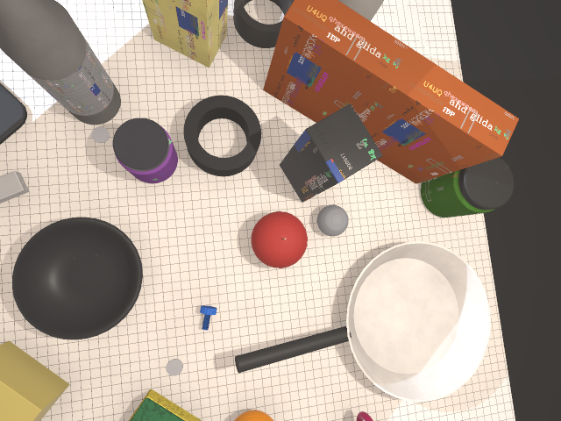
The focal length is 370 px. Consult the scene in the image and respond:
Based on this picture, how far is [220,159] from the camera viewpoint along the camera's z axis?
1.749 feet

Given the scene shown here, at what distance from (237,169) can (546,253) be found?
58.99 inches

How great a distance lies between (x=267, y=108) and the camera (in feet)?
1.978

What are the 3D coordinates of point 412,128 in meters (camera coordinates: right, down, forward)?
(0.174, -0.108, 0.484)

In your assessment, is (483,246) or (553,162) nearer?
(483,246)

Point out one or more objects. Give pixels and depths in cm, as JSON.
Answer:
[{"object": "bolt", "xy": [207, 313], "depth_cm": 53.2}, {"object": "box", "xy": [329, 153], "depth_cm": 41.7}, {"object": "jar", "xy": [469, 189], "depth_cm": 52.0}, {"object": "coin", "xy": [174, 367], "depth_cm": 53.8}]

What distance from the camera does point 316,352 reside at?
0.576 meters

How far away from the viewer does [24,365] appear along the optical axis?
1.582 ft

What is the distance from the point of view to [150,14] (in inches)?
20.26

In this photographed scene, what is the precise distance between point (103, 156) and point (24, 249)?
166mm

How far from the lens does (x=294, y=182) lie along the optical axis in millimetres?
575

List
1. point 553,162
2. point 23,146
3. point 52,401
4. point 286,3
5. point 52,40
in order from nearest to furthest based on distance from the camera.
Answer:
point 52,40
point 52,401
point 23,146
point 286,3
point 553,162

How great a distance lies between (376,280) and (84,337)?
0.433 meters

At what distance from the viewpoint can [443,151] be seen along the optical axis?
0.497 metres

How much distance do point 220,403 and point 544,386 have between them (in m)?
1.478

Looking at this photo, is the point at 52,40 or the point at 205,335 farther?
the point at 205,335

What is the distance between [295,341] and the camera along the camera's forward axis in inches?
20.47

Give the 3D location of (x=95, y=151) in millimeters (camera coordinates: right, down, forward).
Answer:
(-277, -89, 551)
